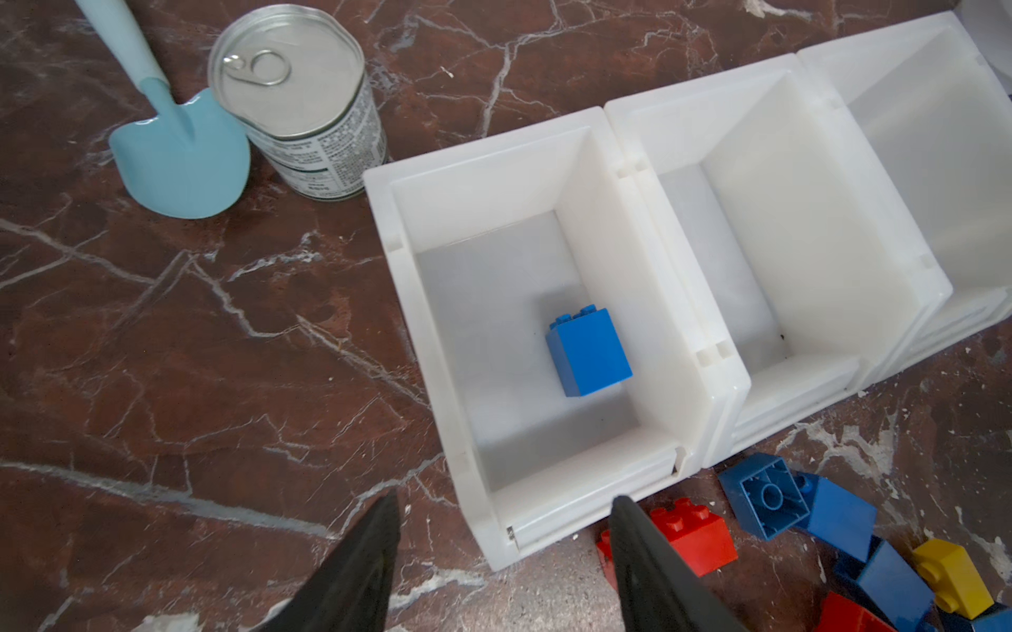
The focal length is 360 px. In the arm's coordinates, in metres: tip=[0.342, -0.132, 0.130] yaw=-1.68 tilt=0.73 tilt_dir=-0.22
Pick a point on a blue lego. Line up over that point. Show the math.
Blue lego: pixel (592, 365)
Spot straight below the gripper: (489, 487)
Error right in the image ≈ 0.059 m
Error up in the image ≈ 0.050 m
Image right, in the arm's axes = (cos(yaw), sin(yaw)) = (cos(-1.68), sin(-1.68)) = (-0.109, -0.994)
Image up, in the arm's axes = (-sin(yaw), cos(yaw)) = (0.994, -0.109)
Move = error right × image right + error up × image up = 0.059 × (-0.109, -0.994) + 0.050 × (0.994, -0.109) = (0.043, -0.064) m
New position = tip + move = (0.342, -0.132) + (0.043, -0.064) = (0.385, -0.196) m
Length of the move = √(0.043² + (-0.064)²) = 0.077 m
Lined up before the move (within 0.02 m)? 0.077 ≥ 0.02, so no
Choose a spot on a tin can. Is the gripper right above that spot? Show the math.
Tin can: pixel (286, 69)
Spot straight below the gripper: (489, 487)
Error right in the image ≈ -0.108 m
Error up in the image ≈ 0.191 m
Image right, in the arm's axes = (cos(yaw), sin(yaw)) = (cos(-1.68), sin(-1.68)) = (-0.109, -0.994)
Image up, in the arm's axes = (-sin(yaw), cos(yaw)) = (0.994, -0.109)
Move = error right × image right + error up × image up = -0.108 × (-0.109, -0.994) + 0.191 × (0.994, -0.109) = (0.202, 0.087) m
New position = tip + move = (0.342, -0.132) + (0.202, 0.087) = (0.544, -0.045) m
Length of the move = √(0.202² + 0.087²) = 0.220 m
Lined up (within 0.02 m)? 0.220 ≥ 0.02, so no
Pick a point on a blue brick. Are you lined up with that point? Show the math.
Blue brick: pixel (841, 516)
Spot straight below the gripper: (489, 487)
Error right in the image ≈ 0.215 m
Error up in the image ≈ -0.031 m
Image right, in the arm's axes = (cos(yaw), sin(yaw)) = (cos(-1.68), sin(-1.68)) = (-0.109, -0.994)
Image up, in the arm's axes = (-sin(yaw), cos(yaw)) = (0.994, -0.109)
Move = error right × image right + error up × image up = 0.215 × (-0.109, -0.994) + (-0.031) × (0.994, -0.109) = (-0.054, -0.210) m
New position = tip + move = (0.342, -0.132) + (-0.054, -0.210) = (0.288, -0.342) m
Length of the move = √((-0.054)² + (-0.210)²) = 0.217 m
Lined up (within 0.02 m)? 0.217 ≥ 0.02, so no
